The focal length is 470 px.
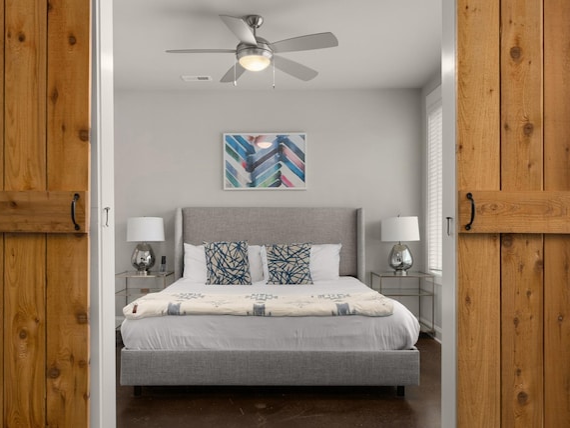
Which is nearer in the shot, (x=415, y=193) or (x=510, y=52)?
(x=510, y=52)

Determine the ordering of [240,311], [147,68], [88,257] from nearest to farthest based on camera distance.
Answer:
[88,257] < [240,311] < [147,68]

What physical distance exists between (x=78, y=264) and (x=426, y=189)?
4.41 meters

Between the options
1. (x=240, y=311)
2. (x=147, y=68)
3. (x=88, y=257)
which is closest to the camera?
(x=88, y=257)

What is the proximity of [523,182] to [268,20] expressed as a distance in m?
2.61

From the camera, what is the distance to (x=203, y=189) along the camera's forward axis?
546cm

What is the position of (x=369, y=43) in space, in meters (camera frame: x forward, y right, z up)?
(4.07, 0.73, 1.47)

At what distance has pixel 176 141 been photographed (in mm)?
5449

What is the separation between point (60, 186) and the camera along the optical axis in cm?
160

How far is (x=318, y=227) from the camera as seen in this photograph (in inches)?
208

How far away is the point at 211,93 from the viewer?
547cm

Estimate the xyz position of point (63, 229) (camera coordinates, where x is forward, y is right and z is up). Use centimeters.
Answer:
(157, -75, -5)

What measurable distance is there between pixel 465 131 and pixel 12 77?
1.58 m

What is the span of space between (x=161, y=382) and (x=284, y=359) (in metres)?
0.85

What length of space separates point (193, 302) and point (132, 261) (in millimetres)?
2062

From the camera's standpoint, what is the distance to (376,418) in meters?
2.94

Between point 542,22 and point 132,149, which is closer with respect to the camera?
point 542,22

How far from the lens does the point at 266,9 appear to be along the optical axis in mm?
3416

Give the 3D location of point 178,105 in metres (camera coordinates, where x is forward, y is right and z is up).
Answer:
(5.46, -1.25, 1.27)

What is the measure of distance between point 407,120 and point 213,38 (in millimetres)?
2576

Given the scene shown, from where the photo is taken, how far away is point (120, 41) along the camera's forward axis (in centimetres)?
397

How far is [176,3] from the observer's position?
3.31 metres
